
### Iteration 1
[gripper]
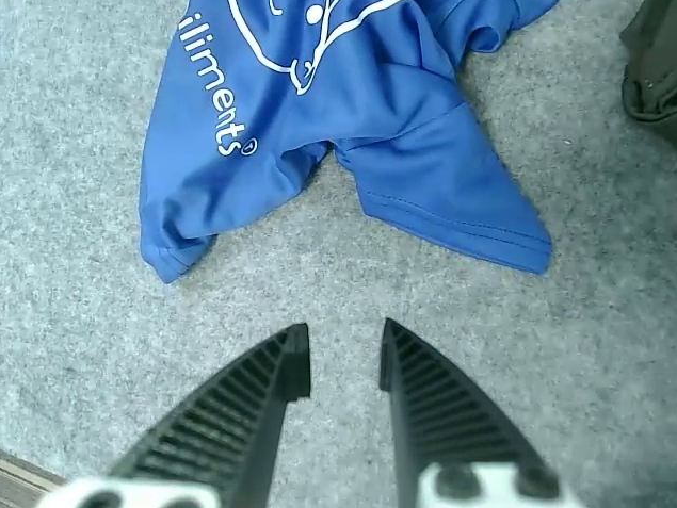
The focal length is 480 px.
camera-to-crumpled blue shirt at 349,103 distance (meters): 0.23
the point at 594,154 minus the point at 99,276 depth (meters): -0.08
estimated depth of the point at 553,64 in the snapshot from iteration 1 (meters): 0.26

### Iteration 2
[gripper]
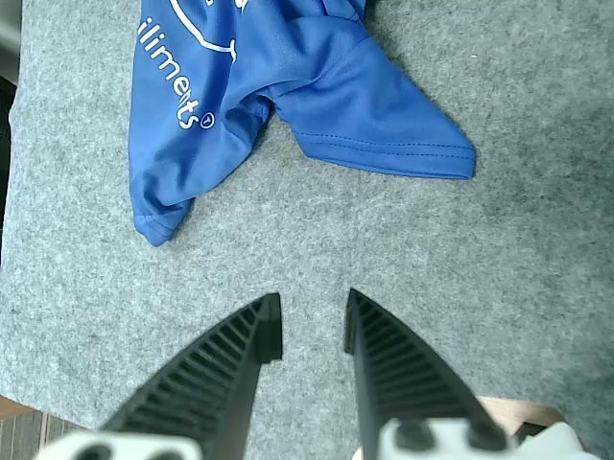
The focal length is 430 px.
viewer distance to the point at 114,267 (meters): 0.36
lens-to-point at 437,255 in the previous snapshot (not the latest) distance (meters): 0.28
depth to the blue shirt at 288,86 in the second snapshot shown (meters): 0.26
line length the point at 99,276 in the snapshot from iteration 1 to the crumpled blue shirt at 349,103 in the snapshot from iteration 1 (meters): 0.22
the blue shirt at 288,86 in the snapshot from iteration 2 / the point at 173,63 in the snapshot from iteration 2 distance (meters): 0.11
